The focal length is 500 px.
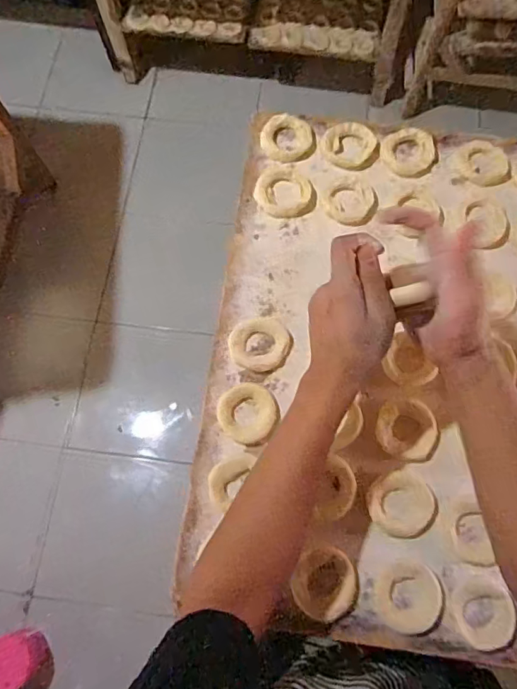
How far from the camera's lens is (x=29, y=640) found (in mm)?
1349

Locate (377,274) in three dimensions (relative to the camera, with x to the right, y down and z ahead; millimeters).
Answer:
(102, -60, 428)

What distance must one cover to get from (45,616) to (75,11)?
2.033m

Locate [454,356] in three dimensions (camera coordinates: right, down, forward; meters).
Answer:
(0.173, 0.011, 0.441)

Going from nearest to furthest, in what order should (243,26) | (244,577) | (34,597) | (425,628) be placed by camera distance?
(244,577), (425,628), (34,597), (243,26)

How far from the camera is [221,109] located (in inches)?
72.87

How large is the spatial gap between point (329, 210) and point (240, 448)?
1.008ft

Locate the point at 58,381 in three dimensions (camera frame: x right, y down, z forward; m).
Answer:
(-0.619, 0.116, 1.549)

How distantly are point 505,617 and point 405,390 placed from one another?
0.238m

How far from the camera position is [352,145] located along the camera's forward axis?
2.129 ft

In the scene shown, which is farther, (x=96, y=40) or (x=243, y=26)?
(x=96, y=40)

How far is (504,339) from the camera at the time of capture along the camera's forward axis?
1.863ft

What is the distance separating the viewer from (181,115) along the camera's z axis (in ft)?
6.062

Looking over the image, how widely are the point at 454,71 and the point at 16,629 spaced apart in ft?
6.806

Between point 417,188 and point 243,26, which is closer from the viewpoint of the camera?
point 417,188

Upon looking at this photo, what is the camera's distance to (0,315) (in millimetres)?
1517

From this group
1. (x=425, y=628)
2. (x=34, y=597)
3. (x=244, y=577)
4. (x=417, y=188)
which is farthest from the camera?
(x=34, y=597)

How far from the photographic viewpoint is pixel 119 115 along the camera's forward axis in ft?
6.205

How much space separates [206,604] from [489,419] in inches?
11.19

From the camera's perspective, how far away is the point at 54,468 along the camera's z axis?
151.3 centimetres

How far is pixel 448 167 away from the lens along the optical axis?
0.636m

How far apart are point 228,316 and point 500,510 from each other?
0.337m
